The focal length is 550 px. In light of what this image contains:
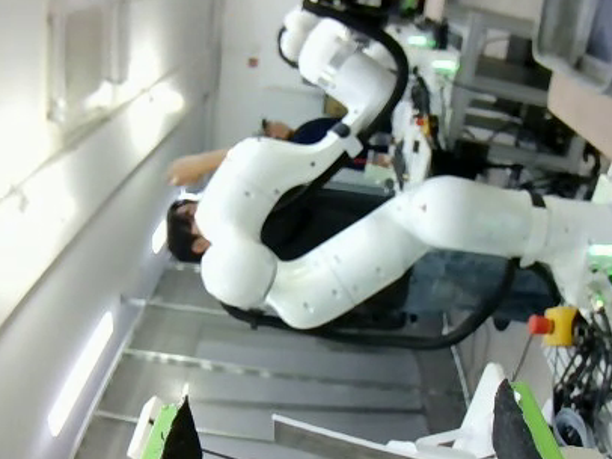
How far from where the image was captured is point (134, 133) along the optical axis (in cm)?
352.0

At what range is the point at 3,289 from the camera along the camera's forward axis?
225.4 centimetres

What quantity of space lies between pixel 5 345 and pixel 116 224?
1.340 m

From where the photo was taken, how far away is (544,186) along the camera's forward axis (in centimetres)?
259.0

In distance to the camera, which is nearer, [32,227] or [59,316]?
[32,227]

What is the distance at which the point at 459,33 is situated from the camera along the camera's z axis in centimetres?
216.4

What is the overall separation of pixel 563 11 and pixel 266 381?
142.57 inches

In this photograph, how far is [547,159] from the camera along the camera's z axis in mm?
2393

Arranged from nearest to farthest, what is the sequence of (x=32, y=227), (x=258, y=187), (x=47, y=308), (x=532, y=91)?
(x=258, y=187) < (x=532, y=91) < (x=32, y=227) < (x=47, y=308)

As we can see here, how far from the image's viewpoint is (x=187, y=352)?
4.059 m

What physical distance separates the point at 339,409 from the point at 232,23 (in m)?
3.836

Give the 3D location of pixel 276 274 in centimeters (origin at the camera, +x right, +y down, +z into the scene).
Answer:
(-4.5, 6.8, 84.6)

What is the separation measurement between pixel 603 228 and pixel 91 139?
2761mm

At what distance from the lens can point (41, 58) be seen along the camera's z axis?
2.319 m

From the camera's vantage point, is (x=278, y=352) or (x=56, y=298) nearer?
(x=56, y=298)

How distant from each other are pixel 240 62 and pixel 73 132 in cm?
305.8

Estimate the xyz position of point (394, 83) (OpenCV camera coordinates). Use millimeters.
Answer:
(147, -246, 902)

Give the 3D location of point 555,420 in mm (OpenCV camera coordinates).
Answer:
(465, 353, 915)

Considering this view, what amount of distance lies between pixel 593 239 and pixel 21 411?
8.994 ft

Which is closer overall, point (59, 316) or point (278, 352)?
point (59, 316)

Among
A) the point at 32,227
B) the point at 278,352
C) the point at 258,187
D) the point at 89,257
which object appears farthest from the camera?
the point at 278,352

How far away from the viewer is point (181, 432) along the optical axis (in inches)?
5.02

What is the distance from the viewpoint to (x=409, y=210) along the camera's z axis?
813 mm
